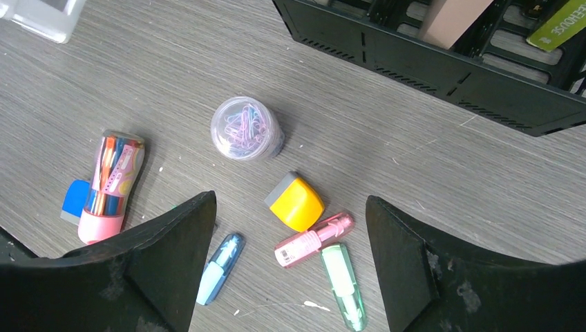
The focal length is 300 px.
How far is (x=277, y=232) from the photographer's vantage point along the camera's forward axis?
1.049ft

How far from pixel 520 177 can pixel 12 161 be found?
0.62 m

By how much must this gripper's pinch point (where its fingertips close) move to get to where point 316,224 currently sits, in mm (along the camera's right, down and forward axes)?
(25, 41, 152)

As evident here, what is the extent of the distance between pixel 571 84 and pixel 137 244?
1.084 ft

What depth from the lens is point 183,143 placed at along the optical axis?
0.35 m

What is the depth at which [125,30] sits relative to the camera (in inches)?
14.97

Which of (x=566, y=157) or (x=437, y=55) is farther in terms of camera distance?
(x=566, y=157)

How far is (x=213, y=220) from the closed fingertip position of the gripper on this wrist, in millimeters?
39

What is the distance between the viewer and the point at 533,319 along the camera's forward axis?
50 millimetres

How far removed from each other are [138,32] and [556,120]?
0.44 metres

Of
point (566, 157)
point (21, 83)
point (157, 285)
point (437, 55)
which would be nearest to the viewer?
point (157, 285)

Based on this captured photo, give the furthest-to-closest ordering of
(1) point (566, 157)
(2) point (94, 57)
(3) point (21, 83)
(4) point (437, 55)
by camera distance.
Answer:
(3) point (21, 83) → (2) point (94, 57) → (1) point (566, 157) → (4) point (437, 55)

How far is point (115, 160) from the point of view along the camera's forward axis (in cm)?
32.6

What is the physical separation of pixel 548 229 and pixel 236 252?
29.5cm

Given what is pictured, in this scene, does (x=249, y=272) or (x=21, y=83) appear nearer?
(x=249, y=272)

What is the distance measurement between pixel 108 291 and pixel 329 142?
262mm

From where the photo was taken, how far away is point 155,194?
359 mm

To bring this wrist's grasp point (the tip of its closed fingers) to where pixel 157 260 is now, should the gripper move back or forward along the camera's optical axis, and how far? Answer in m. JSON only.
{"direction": "back", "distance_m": 0.062}

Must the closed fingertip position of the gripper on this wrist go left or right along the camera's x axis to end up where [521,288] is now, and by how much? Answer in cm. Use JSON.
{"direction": "right", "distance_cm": 4.0}

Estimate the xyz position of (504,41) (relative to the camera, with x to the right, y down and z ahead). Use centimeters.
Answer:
(19.5, -11.7, 27.4)

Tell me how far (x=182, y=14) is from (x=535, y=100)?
14.52 inches

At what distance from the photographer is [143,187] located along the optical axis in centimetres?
36.3

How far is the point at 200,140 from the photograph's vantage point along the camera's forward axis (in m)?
0.35

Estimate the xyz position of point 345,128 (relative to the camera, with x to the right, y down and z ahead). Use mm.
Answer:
(52, -40, 307)

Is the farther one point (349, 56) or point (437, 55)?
point (349, 56)

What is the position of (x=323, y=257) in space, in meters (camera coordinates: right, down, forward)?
(0.028, 0.090, 0.295)

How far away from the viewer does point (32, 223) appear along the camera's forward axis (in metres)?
0.40
